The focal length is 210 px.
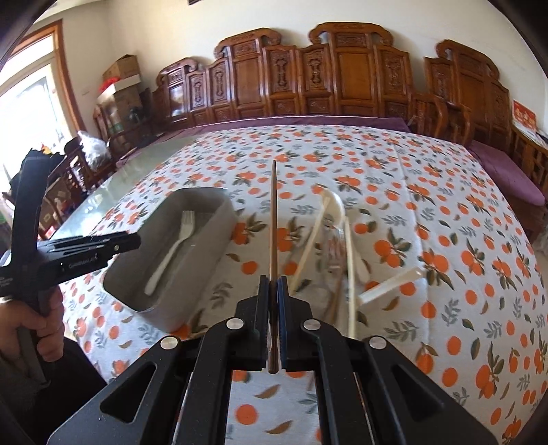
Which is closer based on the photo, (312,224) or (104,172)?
(312,224)

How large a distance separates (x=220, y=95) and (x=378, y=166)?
140.3 centimetres

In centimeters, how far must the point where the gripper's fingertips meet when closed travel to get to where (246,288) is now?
11.5

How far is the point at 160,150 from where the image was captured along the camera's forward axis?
78.1cm

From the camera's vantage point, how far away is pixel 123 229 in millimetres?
379

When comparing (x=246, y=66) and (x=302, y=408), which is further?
(x=246, y=66)

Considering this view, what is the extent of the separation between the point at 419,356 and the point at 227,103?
164.8 centimetres

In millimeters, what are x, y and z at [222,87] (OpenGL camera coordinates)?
(-372, 1059, -1259)

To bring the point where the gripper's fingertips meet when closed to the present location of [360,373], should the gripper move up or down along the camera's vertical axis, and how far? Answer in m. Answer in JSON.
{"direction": "down", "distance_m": 0.019}

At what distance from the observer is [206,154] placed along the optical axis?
22.96 inches

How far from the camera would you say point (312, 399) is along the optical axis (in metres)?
0.138

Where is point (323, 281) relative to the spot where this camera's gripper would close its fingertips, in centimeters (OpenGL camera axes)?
(5.5, -1.9, -9.7)

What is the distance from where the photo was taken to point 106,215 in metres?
0.449

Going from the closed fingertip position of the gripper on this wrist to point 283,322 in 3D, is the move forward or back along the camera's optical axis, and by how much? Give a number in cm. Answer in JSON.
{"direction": "back", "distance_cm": 4.6}

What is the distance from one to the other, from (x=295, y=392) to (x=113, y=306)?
0.276 meters

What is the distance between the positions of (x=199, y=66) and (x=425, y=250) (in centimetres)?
184.7

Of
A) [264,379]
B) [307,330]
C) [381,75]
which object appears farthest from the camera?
[381,75]

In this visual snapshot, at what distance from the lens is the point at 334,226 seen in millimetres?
283

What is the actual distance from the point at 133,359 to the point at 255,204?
300 millimetres

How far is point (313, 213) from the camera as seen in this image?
1.024ft

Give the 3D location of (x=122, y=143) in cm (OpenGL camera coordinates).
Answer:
(-129.9, 75.6, -135.8)

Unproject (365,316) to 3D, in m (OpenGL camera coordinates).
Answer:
(0.093, -0.087, -0.186)

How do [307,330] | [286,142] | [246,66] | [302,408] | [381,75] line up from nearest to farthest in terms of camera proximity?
[307,330]
[302,408]
[286,142]
[381,75]
[246,66]

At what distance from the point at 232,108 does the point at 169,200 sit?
4.310 feet

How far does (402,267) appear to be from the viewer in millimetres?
216

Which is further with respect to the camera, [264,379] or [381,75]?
[381,75]

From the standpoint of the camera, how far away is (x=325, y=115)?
113.1cm
